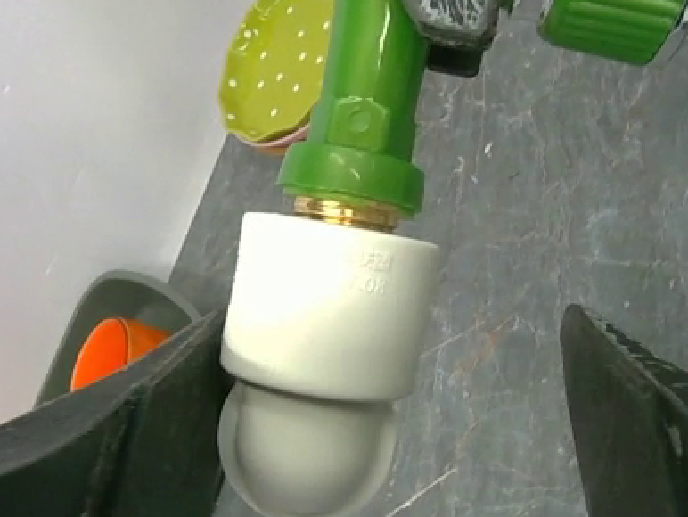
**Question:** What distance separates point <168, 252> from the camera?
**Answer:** Approximately 0.744 meters.

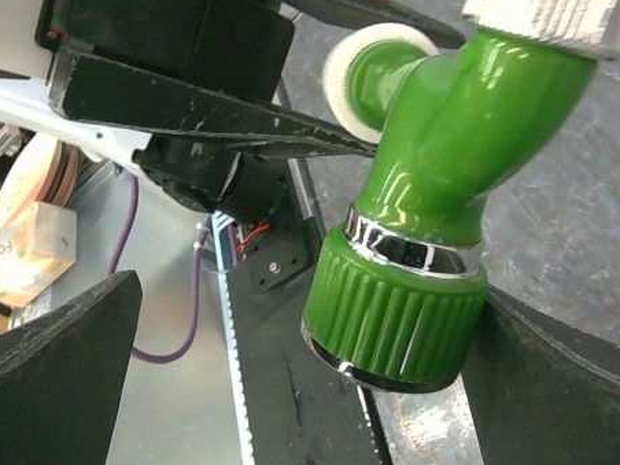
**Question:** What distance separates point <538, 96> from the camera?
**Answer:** Approximately 0.087 meters.

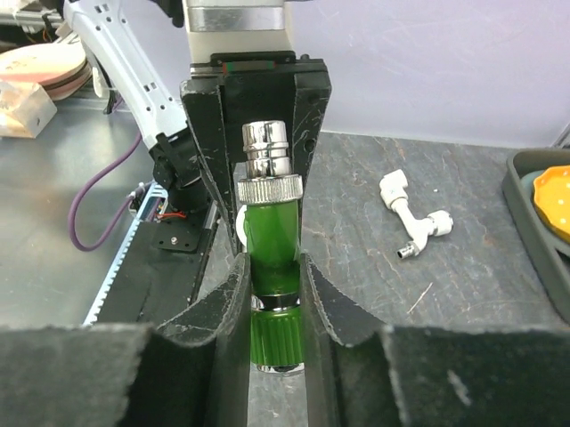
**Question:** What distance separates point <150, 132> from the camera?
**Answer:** Approximately 0.461 meters.

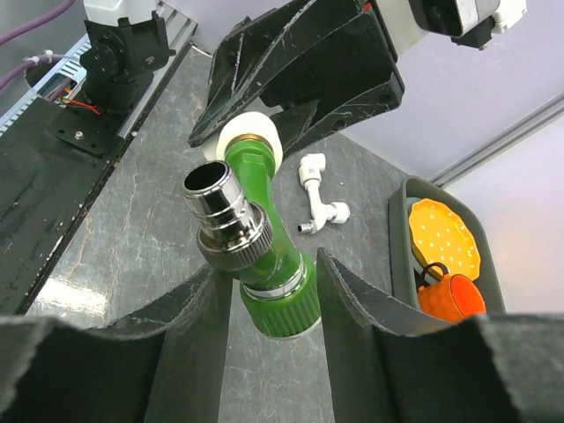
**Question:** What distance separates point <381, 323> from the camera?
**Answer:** Approximately 0.075 meters.

